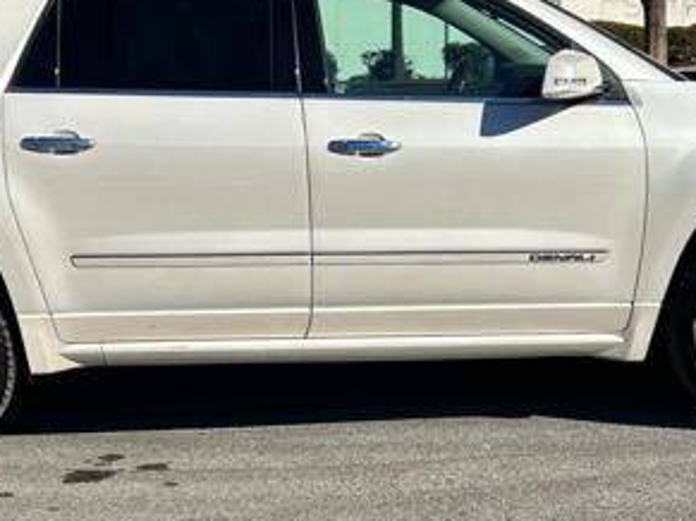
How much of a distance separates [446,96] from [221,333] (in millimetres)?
1195

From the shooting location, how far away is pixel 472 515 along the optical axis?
169 inches

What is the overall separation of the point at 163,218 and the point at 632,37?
2497 centimetres

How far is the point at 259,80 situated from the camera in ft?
15.8

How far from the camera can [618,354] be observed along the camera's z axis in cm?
502

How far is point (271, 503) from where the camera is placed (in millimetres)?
4434

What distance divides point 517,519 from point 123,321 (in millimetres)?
1596

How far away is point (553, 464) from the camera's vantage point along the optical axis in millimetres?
4767

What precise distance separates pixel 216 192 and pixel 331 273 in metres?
0.51

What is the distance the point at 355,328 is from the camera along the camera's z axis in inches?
192

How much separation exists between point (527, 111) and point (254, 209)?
105 cm

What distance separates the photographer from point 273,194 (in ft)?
15.5

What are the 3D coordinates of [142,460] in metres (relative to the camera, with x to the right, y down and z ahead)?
(-0.77, 0.75, 4.94)

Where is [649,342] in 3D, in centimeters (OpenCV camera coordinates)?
(114, 31, 505)

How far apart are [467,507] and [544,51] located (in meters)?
1.72

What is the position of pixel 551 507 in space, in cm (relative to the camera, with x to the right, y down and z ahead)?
(67, 81, 435)

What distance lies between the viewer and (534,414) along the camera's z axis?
538 cm

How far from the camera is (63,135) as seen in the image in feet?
15.2
